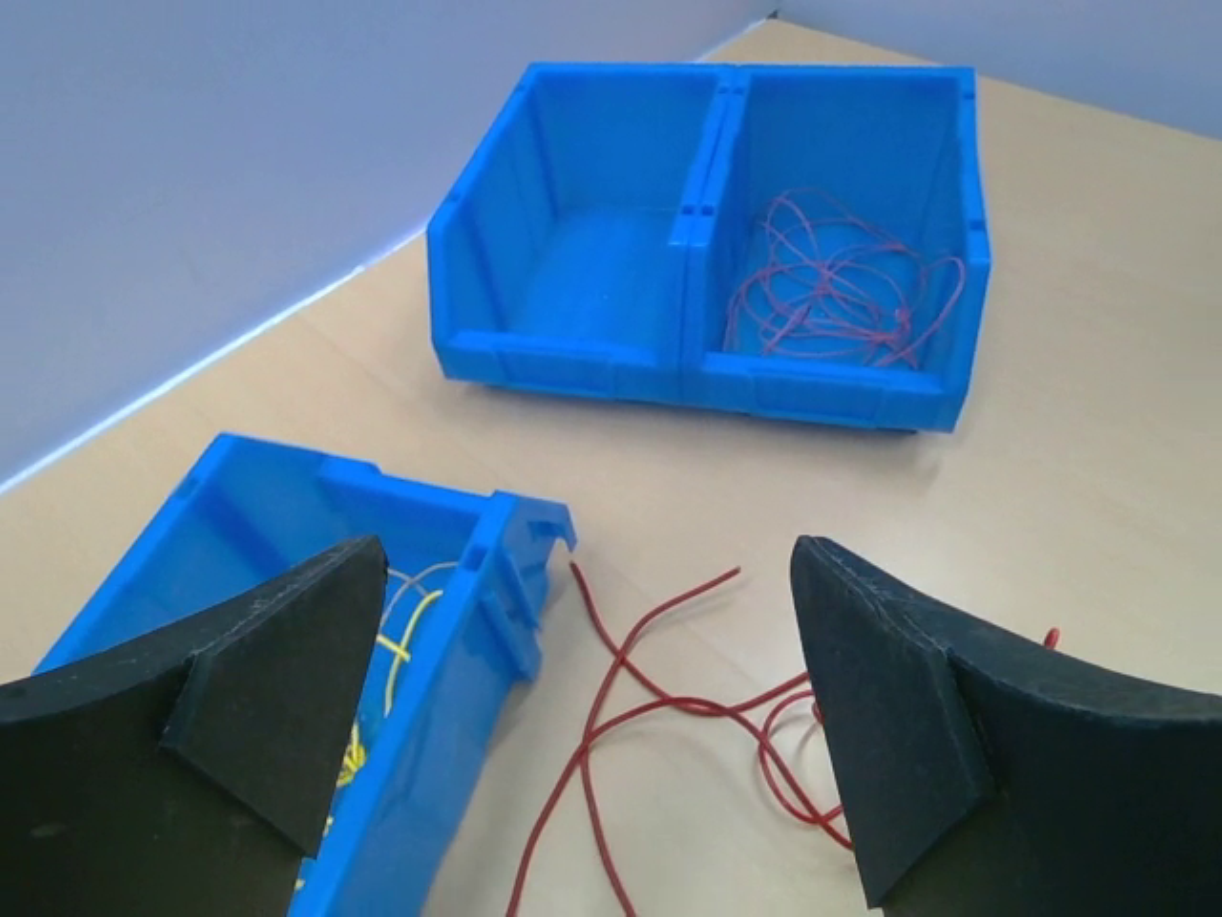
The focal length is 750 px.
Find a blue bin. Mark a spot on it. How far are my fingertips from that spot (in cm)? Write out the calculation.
Where the fingertips would meet: at (587, 550), depth ~ 14.9 cm
Blue bin: at (596, 239), depth ~ 57.9 cm
Forward = object depth - fingertip depth = 57.9 - 14.9 = 43.0 cm
Right of the fingertips ~ -1.0 cm
Down from the fingertips ~ -19.4 cm
Total distance = sqrt(forward**2 + right**2 + down**2) = sqrt(43.0**2 + (-1.0)**2 + (-19.4)**2) = 47.2 cm
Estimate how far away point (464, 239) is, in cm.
45.0
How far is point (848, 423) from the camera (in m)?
0.42
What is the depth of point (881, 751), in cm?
10.4
